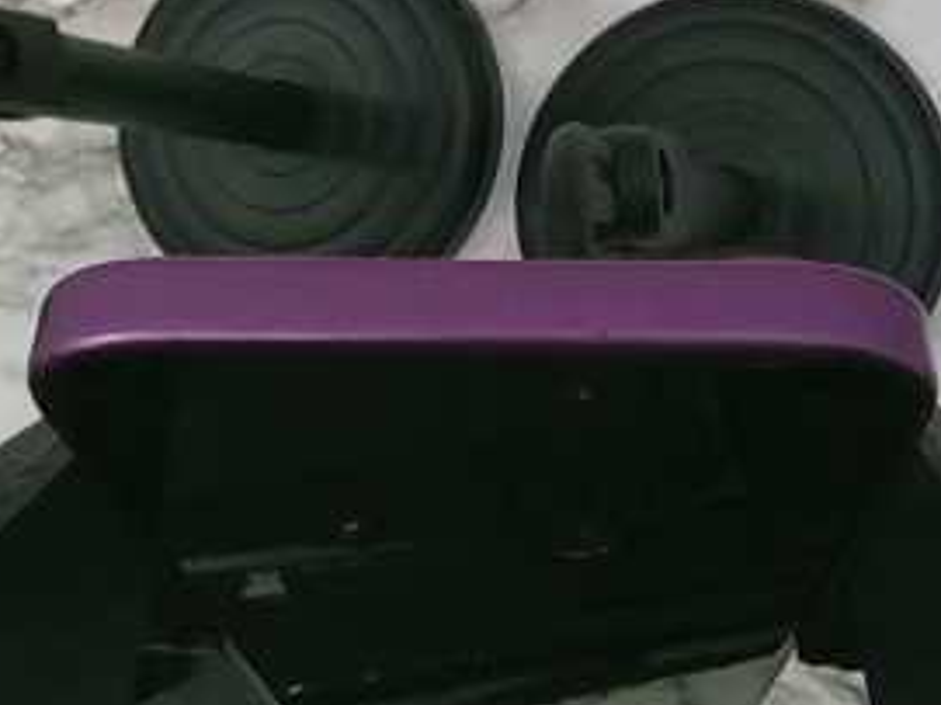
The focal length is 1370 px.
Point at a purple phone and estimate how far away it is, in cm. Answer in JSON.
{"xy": [477, 501], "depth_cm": 12.2}
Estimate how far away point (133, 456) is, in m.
0.115
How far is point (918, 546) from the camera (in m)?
0.110
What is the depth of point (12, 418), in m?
0.413
